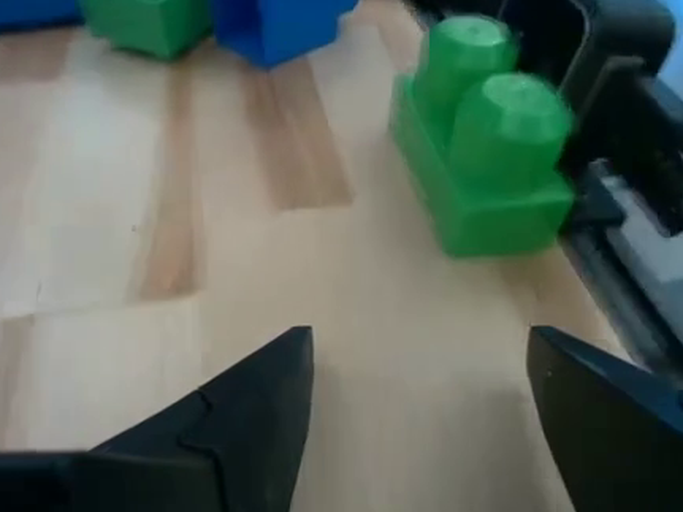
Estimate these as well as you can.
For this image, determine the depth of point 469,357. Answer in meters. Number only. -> 0.116
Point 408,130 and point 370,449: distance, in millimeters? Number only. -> 93
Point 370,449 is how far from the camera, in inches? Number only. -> 4.0
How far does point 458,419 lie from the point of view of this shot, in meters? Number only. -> 0.106
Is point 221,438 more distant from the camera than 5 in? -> Nope.
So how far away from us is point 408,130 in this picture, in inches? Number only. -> 6.0
